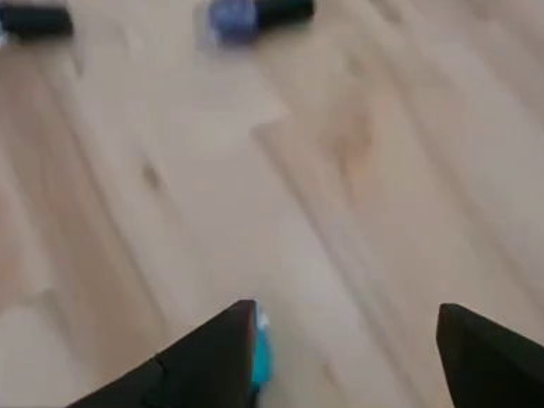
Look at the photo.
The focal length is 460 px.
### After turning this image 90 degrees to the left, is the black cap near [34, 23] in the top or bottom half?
Bottom.

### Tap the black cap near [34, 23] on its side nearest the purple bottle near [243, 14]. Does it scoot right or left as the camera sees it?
Left.

